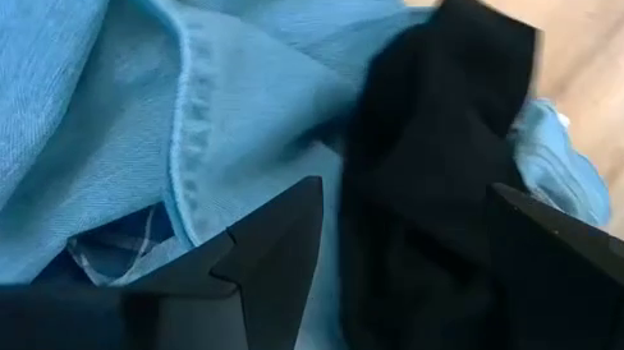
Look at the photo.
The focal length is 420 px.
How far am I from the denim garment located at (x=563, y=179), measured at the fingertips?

6.9in

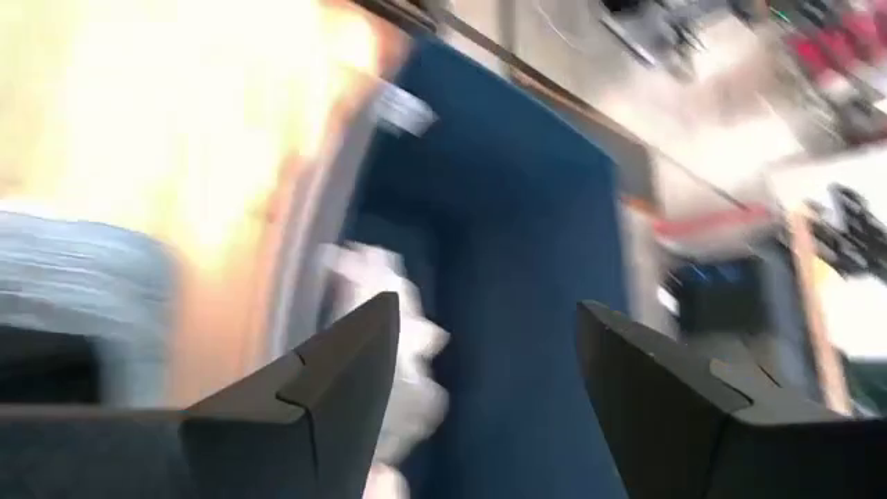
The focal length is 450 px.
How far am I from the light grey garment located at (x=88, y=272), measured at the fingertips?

13.1in

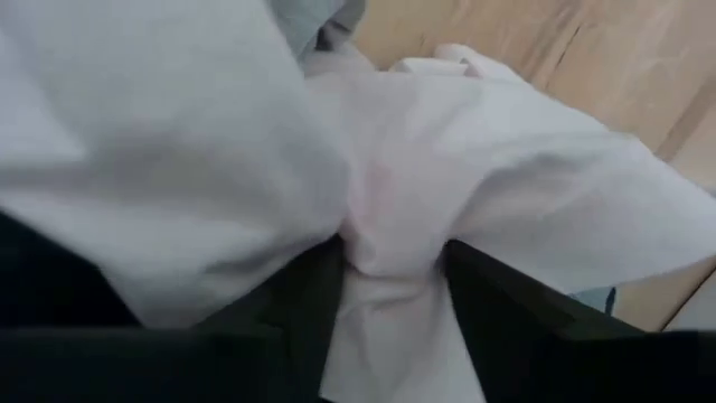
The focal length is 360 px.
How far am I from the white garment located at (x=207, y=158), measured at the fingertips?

2.3in

